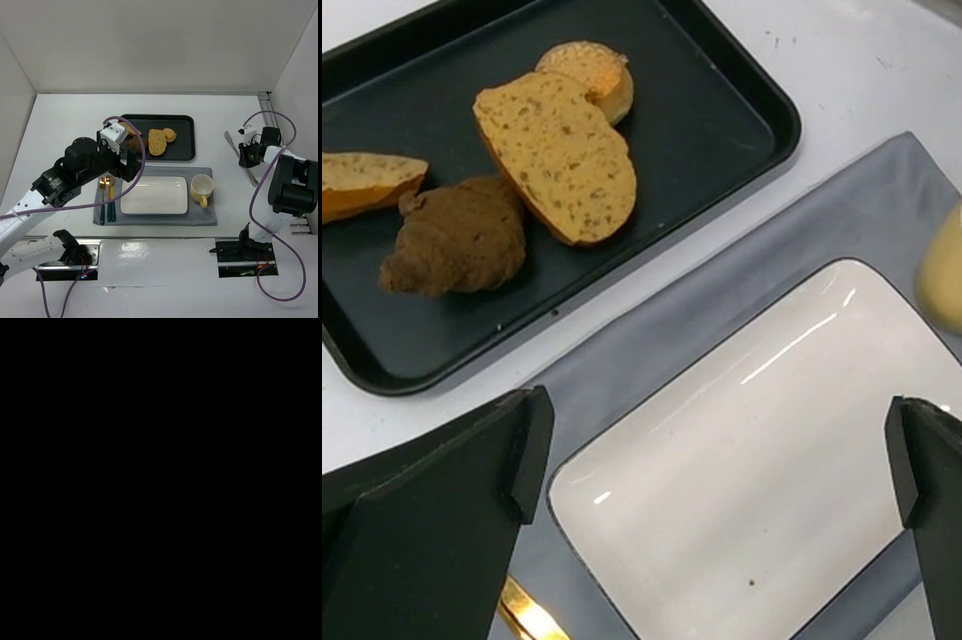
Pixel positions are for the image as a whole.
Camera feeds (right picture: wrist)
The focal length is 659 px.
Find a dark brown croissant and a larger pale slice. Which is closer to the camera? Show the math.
Dark brown croissant: at (459, 235), depth ≈ 37.2 cm
Larger pale slice: at (560, 156), depth ≈ 41.4 cm
Depths: 37.2 < 41.4
Closer: dark brown croissant
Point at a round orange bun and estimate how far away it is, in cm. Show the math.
Location: (593, 79)
Endpoints: (556, 45), (632, 100)
Apparent span = √((632 − 556)² + (100 − 45)²) = 94 px
Real span ≈ 6.2 cm
Depth = focal length × real span ÷ apparent span = 659 × 6.2 ÷ 94 = 43.5 cm
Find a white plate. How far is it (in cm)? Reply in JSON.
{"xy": [775, 433], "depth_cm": 40.1}
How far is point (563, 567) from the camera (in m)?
0.372
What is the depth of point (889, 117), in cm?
50.8
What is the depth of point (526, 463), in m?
0.142
